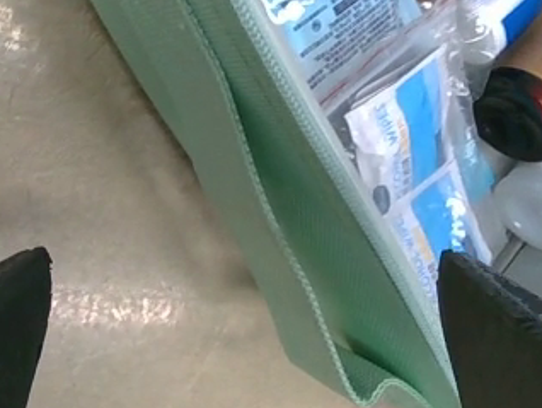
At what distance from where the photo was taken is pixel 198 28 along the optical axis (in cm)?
14.7

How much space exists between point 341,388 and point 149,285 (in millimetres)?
74

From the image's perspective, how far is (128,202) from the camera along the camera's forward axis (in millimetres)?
220

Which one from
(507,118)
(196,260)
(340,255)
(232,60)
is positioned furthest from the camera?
(507,118)

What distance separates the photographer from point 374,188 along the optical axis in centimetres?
23.5

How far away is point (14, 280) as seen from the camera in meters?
0.13

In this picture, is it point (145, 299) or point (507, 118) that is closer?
point (145, 299)

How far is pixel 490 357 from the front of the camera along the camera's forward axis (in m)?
0.12

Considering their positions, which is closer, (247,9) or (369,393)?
(247,9)

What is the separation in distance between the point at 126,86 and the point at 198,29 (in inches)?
2.79

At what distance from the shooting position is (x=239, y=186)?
0.605ft

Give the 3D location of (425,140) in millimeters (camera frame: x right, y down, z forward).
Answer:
(56, -23, 242)

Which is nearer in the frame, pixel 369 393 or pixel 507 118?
pixel 369 393

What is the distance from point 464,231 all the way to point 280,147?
13.5 centimetres

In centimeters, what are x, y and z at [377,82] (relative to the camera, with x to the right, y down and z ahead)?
(3.6, -4.1, 22.2)

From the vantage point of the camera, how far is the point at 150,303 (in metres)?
0.23

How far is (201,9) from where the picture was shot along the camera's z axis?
5.59 inches

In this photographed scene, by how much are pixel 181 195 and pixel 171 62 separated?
0.07 metres

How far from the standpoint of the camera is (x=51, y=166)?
0.667ft

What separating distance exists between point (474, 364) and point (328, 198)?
5.8 centimetres

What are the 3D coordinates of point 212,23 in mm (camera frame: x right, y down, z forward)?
(-13, -40, 143)

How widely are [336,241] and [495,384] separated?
73 millimetres

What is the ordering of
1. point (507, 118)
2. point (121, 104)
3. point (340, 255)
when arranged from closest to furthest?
point (340, 255)
point (121, 104)
point (507, 118)
